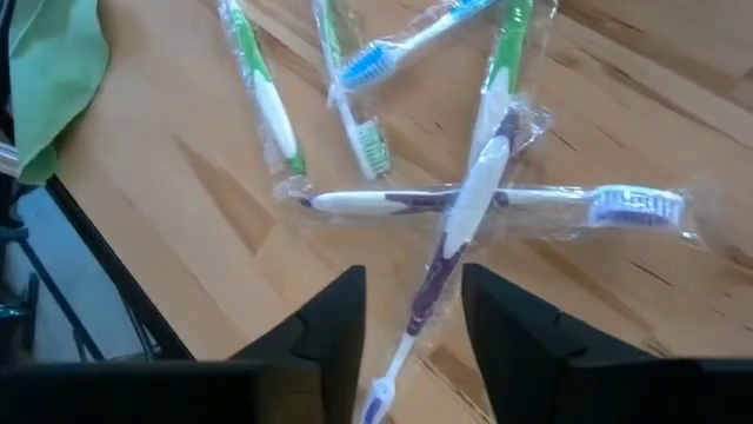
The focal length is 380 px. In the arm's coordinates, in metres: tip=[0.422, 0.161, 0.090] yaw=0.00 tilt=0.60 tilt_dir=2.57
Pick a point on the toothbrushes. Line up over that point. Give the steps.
Toothbrushes: pixel (472, 201)
Spot straight below the gripper: (496, 242)
Error right in the image ≈ -0.006 m
Error up in the image ≈ 0.020 m
Image right, in the arm's axes = (cos(yaw), sin(yaw)) = (cos(0.00), sin(0.00)) = (1.000, 0.000)
Image up, in the arm's axes = (-sin(yaw), cos(yaw)) = (0.000, 1.000)
Move = error right · image right + error up · image up = -0.006 · (1.000, 0.000) + 0.020 · (0.000, 1.000) = (-0.006, 0.020) m
Goal = tip + move = (0.422, 0.161) + (-0.006, 0.020) = (0.416, 0.181) m
Length of the move = √((-0.006)² + 0.020²) = 0.021 m
Lined up before moving (within 0.02 m)? 0.021 ≥ 0.02, so no
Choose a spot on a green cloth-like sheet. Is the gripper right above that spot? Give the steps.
Green cloth-like sheet: pixel (53, 71)
Spot straight below the gripper: (496, 242)
Error right in the image ≈ -0.379 m
Error up in the image ≈ 0.132 m
Image right, in the arm's axes = (cos(yaw), sin(yaw)) = (cos(0.00), sin(0.00)) = (1.000, 0.000)
Image up, in the arm's axes = (-sin(yaw), cos(yaw)) = (0.000, 1.000)
Move = error right · image right + error up · image up = -0.379 · (1.000, 0.000) + 0.132 · (0.000, 1.000) = (-0.379, 0.132) m
Goal = tip + move = (0.422, 0.161) + (-0.379, 0.132) = (0.043, 0.293) m
Length of the move = √((-0.379)² + 0.132²) = 0.401 m
Lined up (within 0.02 m)? 0.401 ≥ 0.02, so no
